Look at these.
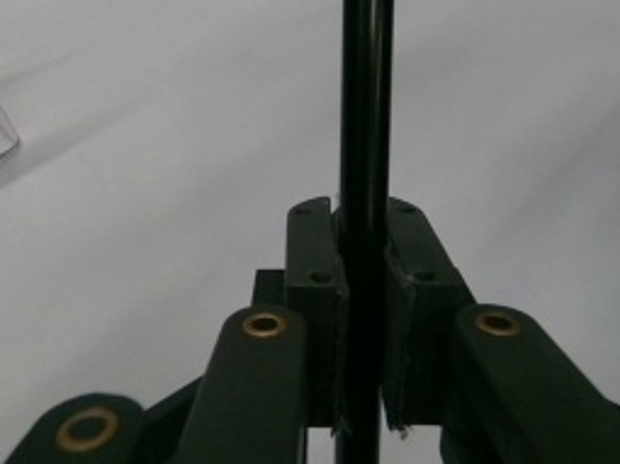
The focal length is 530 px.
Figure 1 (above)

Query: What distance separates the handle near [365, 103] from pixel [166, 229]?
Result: 14.0 cm.
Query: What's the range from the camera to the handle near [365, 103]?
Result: 8.0 cm.
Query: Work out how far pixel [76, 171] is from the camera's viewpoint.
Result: 22.0 cm.
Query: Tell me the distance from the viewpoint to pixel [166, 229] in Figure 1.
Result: 20.3 cm.
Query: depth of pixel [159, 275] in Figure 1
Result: 19.2 cm.
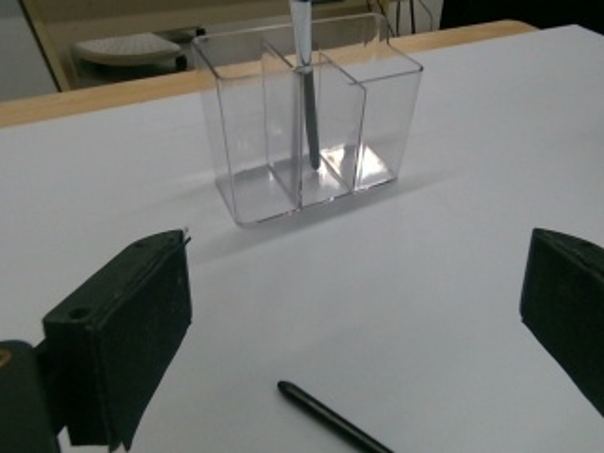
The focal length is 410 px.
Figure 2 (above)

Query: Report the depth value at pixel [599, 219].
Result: 27.9 cm.
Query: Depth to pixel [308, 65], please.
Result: 21.2 cm.
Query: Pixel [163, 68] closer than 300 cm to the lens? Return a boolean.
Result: True
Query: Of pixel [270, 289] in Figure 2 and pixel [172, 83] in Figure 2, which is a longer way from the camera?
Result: Pixel [172, 83] in Figure 2.
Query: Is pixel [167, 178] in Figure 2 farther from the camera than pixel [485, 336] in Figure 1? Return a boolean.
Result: True
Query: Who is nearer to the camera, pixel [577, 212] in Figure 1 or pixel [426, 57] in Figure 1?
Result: Pixel [577, 212] in Figure 1.
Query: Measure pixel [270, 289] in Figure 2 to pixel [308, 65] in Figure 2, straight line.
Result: 12.3 cm.
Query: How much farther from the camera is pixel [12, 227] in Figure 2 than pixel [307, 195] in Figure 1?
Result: 5.3 cm.
